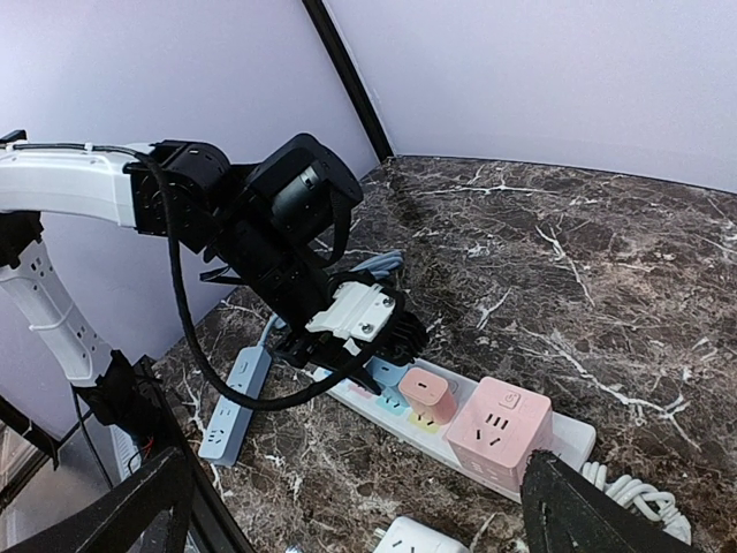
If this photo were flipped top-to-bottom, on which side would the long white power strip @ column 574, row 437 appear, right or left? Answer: right
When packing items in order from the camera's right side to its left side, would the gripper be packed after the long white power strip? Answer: yes
